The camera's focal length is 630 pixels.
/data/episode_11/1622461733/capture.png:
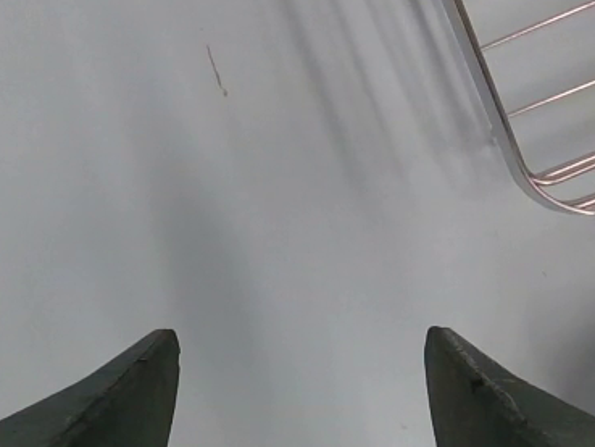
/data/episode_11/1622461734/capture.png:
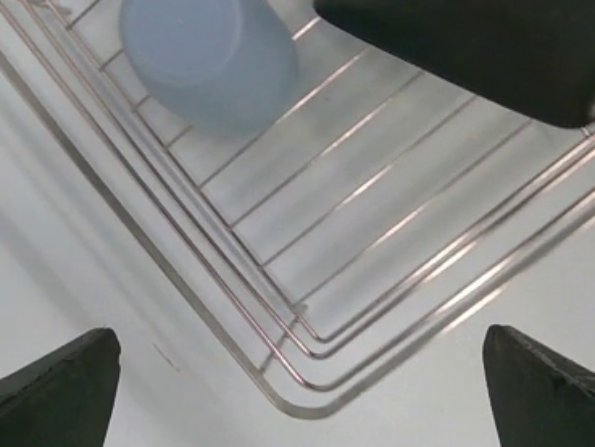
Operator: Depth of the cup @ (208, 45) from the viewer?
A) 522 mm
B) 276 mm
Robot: B
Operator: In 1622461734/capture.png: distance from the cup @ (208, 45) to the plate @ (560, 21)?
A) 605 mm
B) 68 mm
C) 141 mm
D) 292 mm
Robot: C
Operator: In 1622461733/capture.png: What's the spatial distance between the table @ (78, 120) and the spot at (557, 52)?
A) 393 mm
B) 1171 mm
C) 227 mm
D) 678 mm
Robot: C
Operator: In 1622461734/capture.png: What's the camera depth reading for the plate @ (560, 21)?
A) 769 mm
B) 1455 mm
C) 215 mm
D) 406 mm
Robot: C
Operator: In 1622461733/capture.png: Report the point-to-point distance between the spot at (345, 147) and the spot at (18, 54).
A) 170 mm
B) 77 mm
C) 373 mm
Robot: A
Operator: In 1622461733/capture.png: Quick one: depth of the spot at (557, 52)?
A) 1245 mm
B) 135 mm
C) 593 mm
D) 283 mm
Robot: D
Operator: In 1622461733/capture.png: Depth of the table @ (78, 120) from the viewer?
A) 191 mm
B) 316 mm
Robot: B
